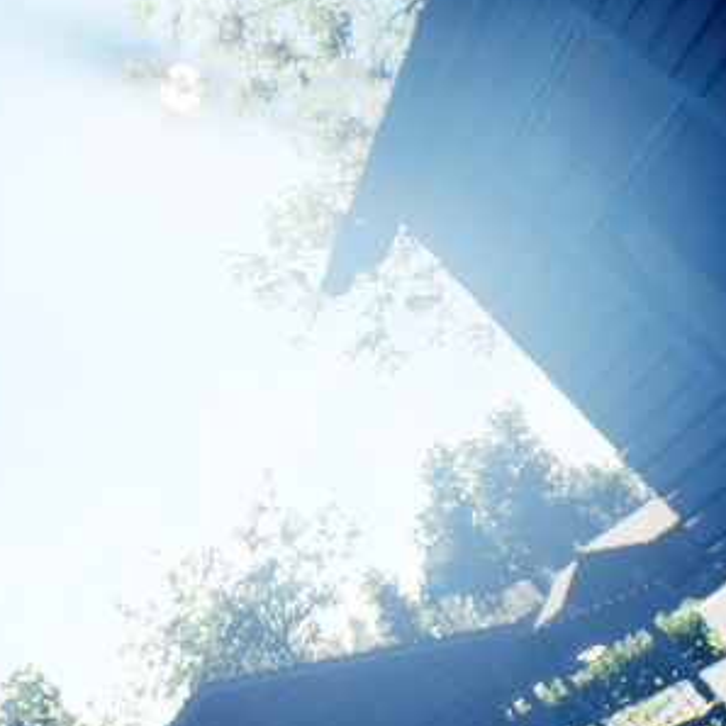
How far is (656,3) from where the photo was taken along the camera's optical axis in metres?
3.69

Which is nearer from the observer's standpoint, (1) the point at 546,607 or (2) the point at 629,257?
(2) the point at 629,257

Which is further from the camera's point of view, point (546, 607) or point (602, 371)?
point (546, 607)

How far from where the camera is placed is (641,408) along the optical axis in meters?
4.52

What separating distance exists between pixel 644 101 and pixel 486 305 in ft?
4.91

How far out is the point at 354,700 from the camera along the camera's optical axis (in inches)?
597

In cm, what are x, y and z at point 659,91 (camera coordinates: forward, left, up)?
(383, -136, 128)

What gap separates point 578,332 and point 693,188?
0.96 metres

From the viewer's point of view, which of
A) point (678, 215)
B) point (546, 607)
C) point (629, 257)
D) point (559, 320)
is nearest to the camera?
point (678, 215)

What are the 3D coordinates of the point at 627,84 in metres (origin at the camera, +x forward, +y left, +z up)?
(4.38, -1.40, 1.51)

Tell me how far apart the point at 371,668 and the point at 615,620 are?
727cm

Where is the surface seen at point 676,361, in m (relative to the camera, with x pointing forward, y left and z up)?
(4.26, -1.59, 0.01)

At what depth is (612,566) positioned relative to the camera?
5956 centimetres

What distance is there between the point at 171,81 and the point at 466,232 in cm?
1611

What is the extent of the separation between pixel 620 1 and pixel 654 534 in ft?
186

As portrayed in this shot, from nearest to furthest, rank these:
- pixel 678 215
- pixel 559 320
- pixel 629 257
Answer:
pixel 678 215 < pixel 559 320 < pixel 629 257

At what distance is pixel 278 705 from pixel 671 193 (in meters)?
13.0

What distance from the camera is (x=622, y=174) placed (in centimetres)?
412

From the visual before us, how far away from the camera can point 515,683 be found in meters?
15.9

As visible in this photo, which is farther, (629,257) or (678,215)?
(629,257)

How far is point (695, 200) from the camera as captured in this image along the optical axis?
4272 mm

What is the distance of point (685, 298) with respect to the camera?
5.55 metres

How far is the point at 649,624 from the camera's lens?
18277mm
